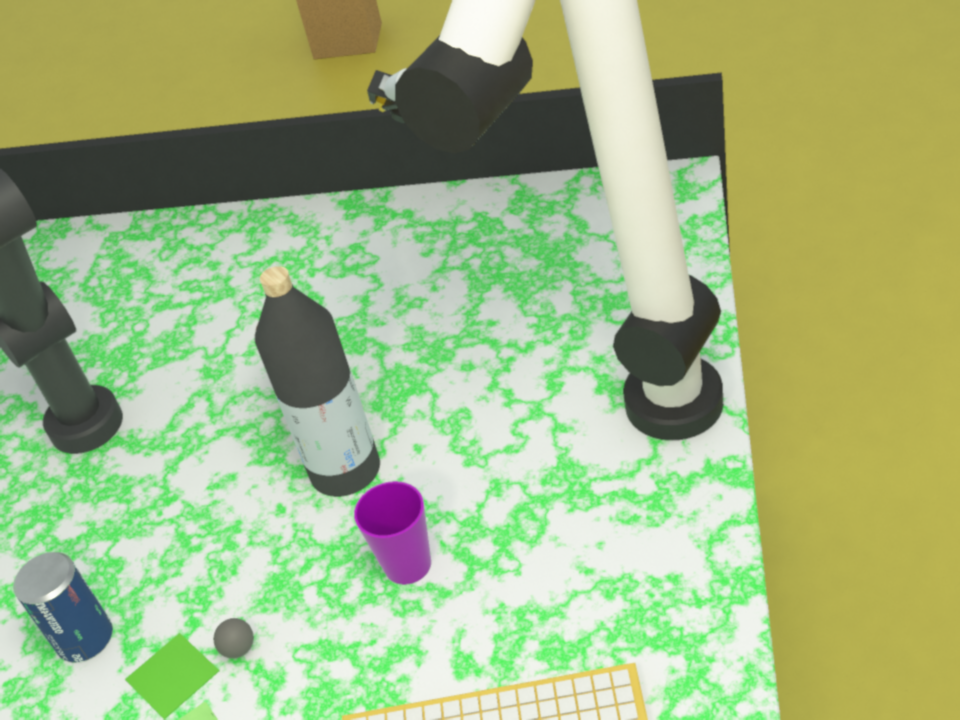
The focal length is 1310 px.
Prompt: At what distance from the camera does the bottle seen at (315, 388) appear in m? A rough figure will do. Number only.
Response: 1.4

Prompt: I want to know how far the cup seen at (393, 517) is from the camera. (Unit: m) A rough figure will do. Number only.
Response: 1.4

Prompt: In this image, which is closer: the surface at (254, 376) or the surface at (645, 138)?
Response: surface at (645, 138)

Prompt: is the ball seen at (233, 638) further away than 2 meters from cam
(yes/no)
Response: No.

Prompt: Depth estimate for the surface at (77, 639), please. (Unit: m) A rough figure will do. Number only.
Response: 1.4

